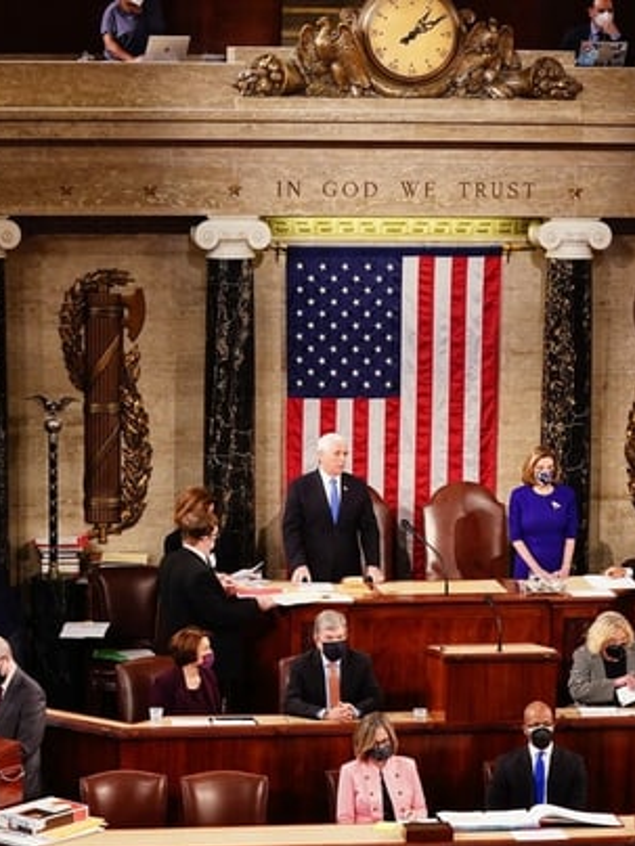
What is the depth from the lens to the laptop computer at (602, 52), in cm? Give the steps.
Edges: (576, 54), (628, 53)
True size across the view ≈ 35.3 cm
Apparent size = √((628 − 576)² + (54 − 53)²) = 52 px
Focal length ≈ 2270 px
Distance = focal length × true size / apparent size = 2270 × 35.3 / 52 = 1541.0 cm
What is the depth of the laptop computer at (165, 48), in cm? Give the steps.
Edges: (145, 47), (189, 48)
True size across the view ≈ 29.3 cm
Apparent size = √((189 − 145)² + (48 − 47)²) = 44 px
Distance = focal length × true size / apparent size = 2270 × 29.3 / 44 = 1511.6 cm
